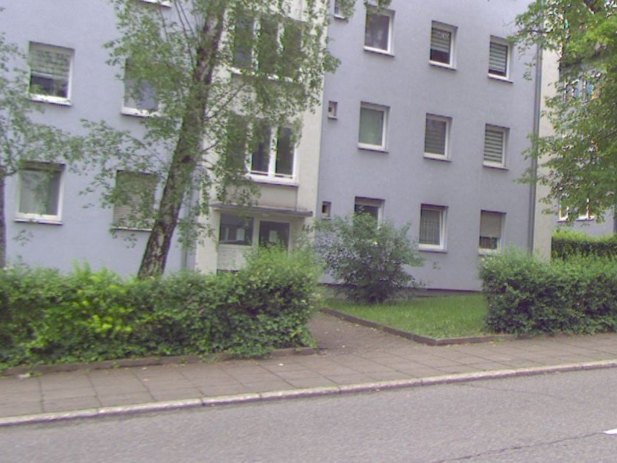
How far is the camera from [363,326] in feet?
44.7

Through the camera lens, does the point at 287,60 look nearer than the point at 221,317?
No

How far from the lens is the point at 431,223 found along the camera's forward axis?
22966 millimetres

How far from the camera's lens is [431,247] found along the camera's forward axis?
22.2 metres

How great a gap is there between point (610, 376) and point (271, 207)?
1203 centimetres

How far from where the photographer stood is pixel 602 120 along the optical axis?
16643 millimetres

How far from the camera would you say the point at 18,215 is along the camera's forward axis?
18.5 meters

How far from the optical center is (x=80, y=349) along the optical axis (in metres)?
9.70

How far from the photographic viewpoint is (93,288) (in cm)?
964

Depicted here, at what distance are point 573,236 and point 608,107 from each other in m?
11.2

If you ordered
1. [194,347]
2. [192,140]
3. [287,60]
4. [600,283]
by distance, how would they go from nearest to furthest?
[194,347] < [192,140] < [287,60] < [600,283]

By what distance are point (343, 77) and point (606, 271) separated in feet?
35.5

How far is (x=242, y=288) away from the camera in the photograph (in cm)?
1032

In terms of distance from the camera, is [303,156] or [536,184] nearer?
[303,156]

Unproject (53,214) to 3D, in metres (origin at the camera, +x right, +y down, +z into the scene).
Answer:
(-5.96, -0.40, 18.68)

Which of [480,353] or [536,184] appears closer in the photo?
[480,353]

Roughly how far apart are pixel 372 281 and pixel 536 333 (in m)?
5.99

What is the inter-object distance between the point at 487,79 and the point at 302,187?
23.8 ft

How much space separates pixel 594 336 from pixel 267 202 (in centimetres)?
1074

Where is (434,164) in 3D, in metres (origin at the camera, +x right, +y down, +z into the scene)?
(3.88, -1.97, 22.21)

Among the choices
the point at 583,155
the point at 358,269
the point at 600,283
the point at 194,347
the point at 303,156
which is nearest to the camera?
the point at 194,347

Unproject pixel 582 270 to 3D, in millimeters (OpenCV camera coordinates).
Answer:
(4795, 658, 12324)

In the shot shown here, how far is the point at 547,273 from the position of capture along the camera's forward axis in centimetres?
1201
